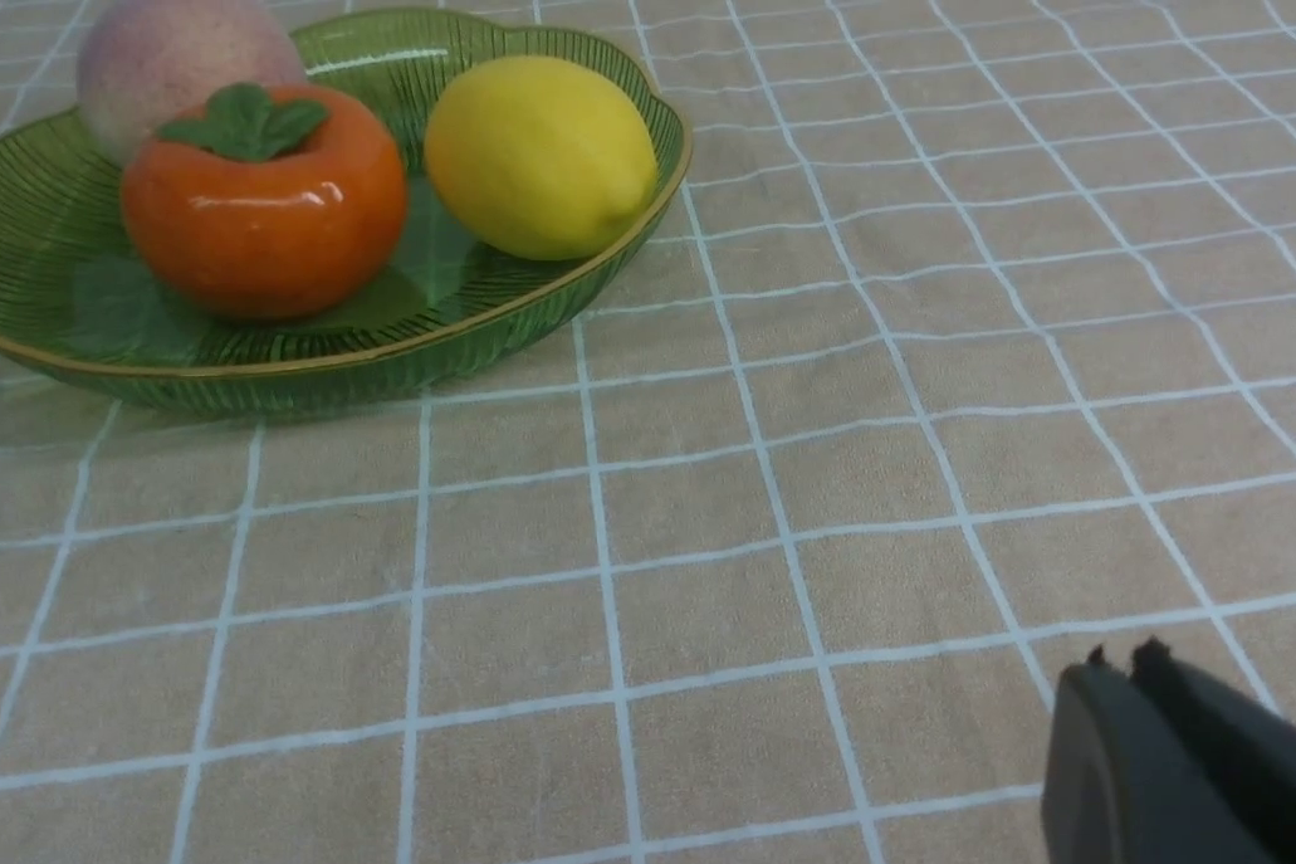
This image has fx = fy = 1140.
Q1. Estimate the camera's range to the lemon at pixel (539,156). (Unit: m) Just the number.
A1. 0.352

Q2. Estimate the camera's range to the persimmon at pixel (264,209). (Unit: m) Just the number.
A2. 0.336

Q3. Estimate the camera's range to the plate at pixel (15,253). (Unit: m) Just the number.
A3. 0.386

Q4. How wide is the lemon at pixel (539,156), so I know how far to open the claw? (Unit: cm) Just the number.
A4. 7.5

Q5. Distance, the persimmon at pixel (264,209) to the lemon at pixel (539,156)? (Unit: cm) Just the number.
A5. 8.3

